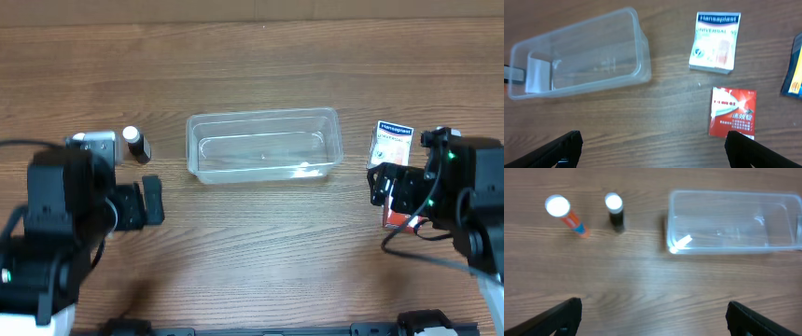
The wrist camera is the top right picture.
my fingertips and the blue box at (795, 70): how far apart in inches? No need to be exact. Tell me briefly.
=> Roughly 11 inches.
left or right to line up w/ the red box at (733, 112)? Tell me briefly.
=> The red box at (733, 112)? right.
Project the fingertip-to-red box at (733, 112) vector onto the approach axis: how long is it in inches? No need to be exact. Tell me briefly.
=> Roughly 6 inches.
